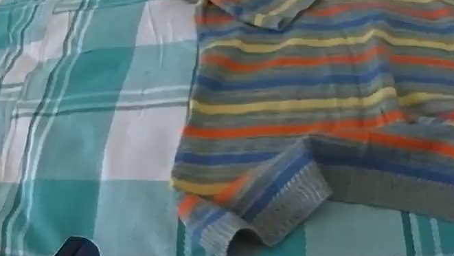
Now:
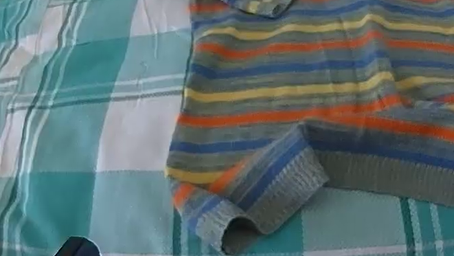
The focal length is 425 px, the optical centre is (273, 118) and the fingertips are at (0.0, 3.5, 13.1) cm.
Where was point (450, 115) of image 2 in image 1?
[451, 132]
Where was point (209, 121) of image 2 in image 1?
[214, 133]
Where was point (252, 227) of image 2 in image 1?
[256, 239]
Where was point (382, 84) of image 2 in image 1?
[386, 99]
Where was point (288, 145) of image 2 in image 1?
[293, 159]
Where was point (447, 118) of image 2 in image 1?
[449, 134]
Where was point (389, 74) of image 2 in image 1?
[392, 90]
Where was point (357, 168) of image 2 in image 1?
[359, 182]
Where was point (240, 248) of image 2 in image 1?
out of view
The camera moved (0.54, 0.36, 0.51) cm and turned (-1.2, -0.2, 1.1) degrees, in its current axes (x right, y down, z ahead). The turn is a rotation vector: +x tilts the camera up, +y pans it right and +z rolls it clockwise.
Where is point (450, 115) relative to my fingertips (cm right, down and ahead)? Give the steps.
In image 1: (451, 132)
Lens distortion: too large to triangulate
Depth ≈ 30.9 cm
Right of the camera ≈ 13.7 cm
Down from the camera ≈ -0.2 cm
From the fingertips = (right, down, depth) − fingertips = (13.7, -0.2, 30.9) − (0.0, 3.5, 13.1) = (13.7, -3.7, 17.8) cm
Between the fingers? no
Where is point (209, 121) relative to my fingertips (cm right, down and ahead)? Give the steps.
In image 1: (214, 133)
Lens distortion: small
With the camera's turn undone = (214, 133) rotated by (1.2, 0.2, -1.1) degrees = (216, 125)
Disparity in x = 216 − 209 = 7 px, too small to triangulate
Depth ≈ 36.3 cm
Right of the camera = (x − centre x) × depth / focal length = (209 − 273) × 36.3 / 425 = -5.5 cm
Down from the camera = (y − centre y) × depth / focal length = (121 − 118) × 36.3 / 425 = 0.3 cm
From the fingertips = (right, down, depth) − fingertips = (-5.5, 0.3, 36.3) − (0.0, 3.5, 13.1) = (-5.5, -3.2, 23.2) cm
Between the fingers? no
